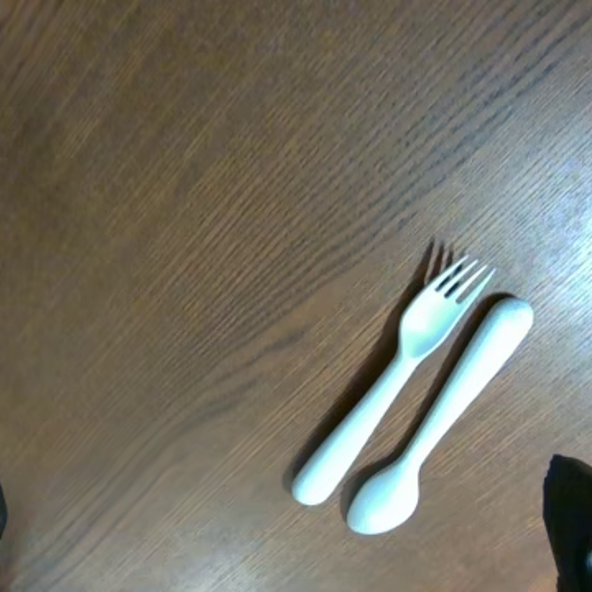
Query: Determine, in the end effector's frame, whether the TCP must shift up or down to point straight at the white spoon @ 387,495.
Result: down
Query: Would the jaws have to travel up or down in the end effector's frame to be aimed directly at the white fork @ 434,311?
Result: down
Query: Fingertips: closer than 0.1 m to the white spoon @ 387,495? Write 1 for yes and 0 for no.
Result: 0
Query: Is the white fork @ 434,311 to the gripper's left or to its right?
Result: right
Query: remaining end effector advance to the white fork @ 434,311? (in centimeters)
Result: 15.7 cm
